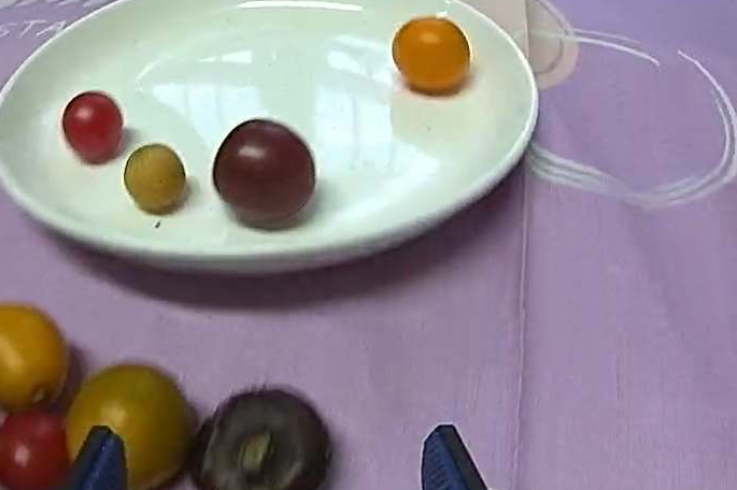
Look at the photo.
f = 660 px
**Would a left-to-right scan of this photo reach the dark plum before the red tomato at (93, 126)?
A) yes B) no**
B)

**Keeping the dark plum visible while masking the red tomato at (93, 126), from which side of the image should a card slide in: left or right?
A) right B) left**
B)

